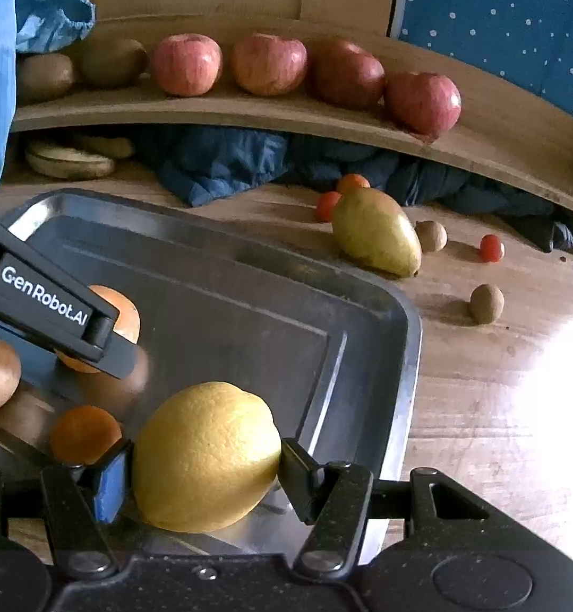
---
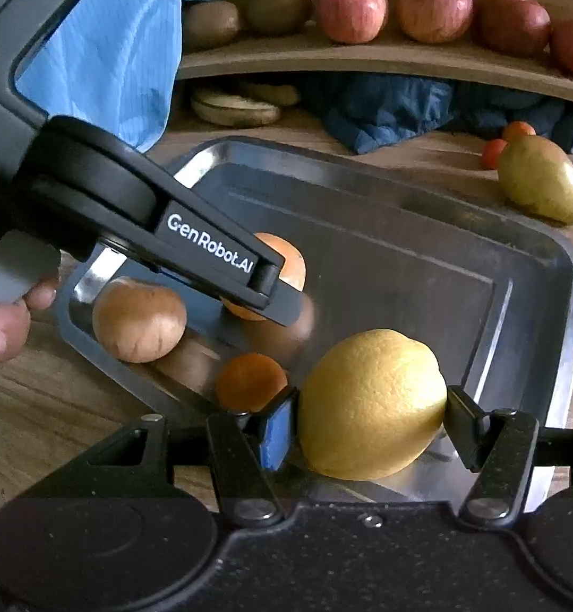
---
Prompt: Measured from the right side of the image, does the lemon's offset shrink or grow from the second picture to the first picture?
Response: grow

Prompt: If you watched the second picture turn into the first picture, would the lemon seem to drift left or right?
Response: left

